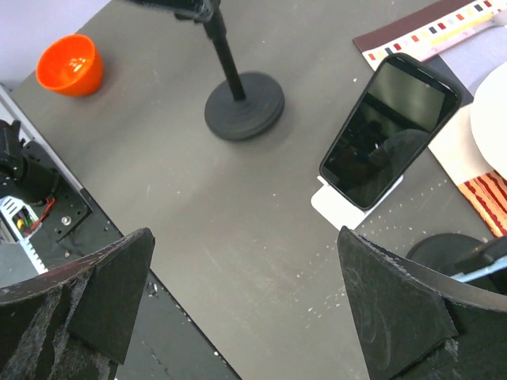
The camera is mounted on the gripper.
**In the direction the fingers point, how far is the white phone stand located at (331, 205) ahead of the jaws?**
0.163 m.

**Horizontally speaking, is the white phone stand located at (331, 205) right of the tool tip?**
Yes.

